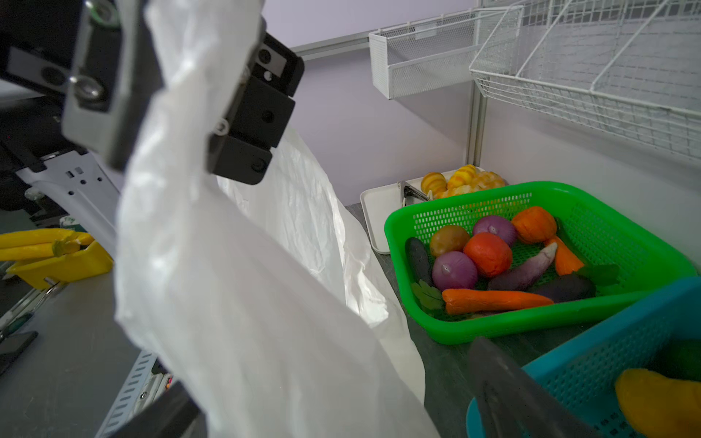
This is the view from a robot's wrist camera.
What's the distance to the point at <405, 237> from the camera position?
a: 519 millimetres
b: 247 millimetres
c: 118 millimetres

a

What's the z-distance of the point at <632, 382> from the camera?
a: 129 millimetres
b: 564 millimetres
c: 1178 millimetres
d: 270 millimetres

d

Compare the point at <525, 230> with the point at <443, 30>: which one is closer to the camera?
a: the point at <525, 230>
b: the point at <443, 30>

a

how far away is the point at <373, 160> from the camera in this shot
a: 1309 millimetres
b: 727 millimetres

b

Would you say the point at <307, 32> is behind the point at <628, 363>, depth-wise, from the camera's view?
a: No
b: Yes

b

